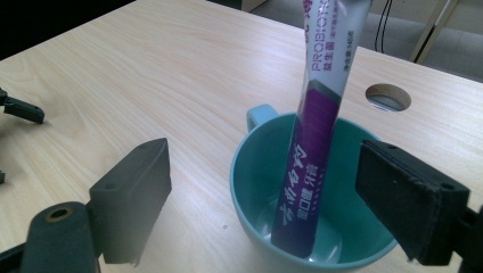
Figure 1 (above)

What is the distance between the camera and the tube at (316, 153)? 4.7 in
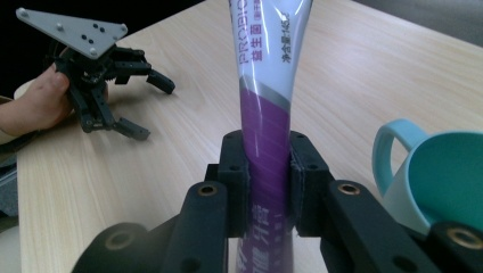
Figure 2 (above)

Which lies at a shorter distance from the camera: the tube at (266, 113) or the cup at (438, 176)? the tube
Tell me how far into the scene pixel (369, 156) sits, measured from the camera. 10.4 in
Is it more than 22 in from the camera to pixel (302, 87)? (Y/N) N
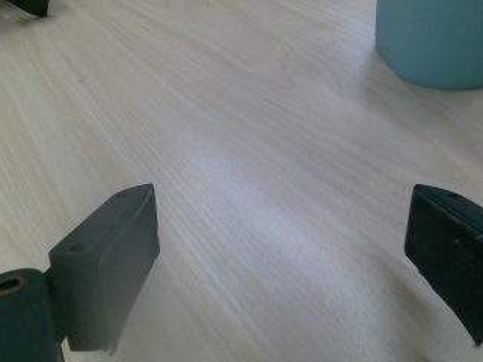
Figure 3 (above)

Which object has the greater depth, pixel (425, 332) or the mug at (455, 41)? the mug at (455, 41)
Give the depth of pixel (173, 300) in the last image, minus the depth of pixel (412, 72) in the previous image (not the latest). -8.0 in
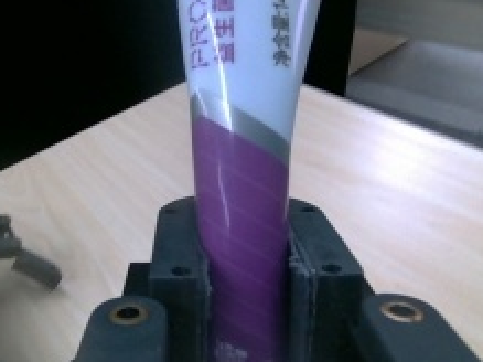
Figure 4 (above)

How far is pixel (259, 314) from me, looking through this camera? 3.2 in
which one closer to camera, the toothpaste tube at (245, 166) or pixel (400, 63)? the toothpaste tube at (245, 166)
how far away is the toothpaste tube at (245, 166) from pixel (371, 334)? 1.2 in
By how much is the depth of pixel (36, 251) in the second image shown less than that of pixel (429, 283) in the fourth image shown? 3.5 in
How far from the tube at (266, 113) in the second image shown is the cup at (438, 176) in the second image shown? 6.9 in
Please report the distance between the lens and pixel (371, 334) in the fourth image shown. 2.7 in
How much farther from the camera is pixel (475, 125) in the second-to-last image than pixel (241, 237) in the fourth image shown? 2.5 in
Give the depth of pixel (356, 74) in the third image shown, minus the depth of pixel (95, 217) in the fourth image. -11.3 in
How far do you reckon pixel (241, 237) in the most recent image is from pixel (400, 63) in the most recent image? 85.8 in
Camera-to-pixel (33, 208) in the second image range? 11.5 in
